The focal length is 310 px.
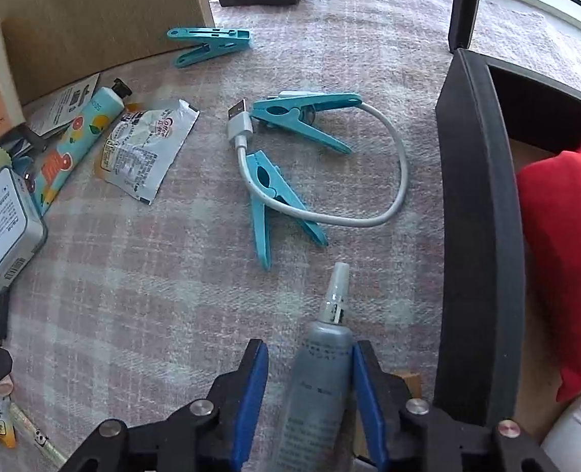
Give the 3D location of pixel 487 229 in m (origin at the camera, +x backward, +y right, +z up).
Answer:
(-0.090, 0.065, 0.004)

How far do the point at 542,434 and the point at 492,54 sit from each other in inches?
9.55

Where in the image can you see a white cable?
(405, 171)

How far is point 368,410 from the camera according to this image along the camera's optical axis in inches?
3.14

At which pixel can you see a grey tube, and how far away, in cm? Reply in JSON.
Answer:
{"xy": [313, 411], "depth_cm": 10.8}

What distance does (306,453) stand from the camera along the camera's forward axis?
0.341 feet

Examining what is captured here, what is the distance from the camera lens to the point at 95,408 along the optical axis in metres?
0.13

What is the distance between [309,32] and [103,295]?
0.21 metres

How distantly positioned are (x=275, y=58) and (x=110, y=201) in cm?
13.2

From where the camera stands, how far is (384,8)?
0.19 m

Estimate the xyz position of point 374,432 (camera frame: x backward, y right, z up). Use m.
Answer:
(-0.070, 0.022, -0.052)

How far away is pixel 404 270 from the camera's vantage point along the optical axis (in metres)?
0.13

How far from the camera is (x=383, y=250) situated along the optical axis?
0.440ft

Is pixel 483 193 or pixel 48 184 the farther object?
pixel 48 184

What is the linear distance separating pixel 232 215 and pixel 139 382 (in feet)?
0.31

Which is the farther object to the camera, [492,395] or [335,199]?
[335,199]

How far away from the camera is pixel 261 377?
10.1 centimetres

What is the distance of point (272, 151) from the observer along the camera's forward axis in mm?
156

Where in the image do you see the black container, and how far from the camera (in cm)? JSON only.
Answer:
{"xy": [476, 233], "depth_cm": 9.8}

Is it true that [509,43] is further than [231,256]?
Yes
